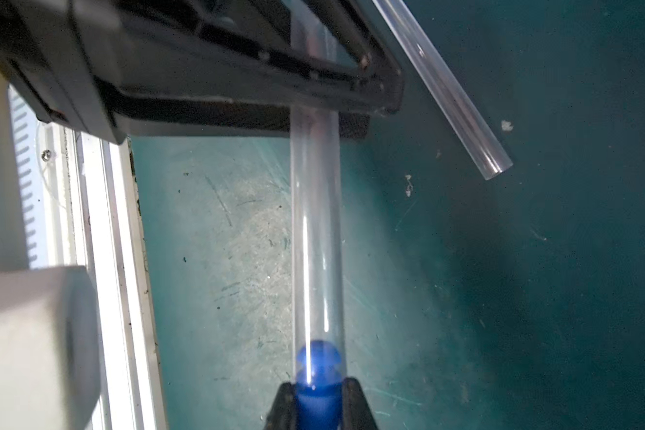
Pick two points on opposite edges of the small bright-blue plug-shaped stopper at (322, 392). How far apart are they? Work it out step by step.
Real span: about 1.2 cm
Edges: (295, 391), (341, 393)
Span in pixels = sqrt((341 - 295)^2 + (393 - 391)^2) = 46 px
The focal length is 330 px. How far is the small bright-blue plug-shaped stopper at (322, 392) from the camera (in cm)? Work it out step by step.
Distance = focal length * real span / span in pixels = 330 * 1.2 / 46 = 8.6 cm
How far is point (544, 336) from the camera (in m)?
0.17
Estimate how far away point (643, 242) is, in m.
0.16
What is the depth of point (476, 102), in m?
0.19
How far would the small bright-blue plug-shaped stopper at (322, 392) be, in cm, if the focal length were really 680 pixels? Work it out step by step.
Distance = focal length * real span / span in pixels = 680 * 1.2 / 46 = 17.7 cm
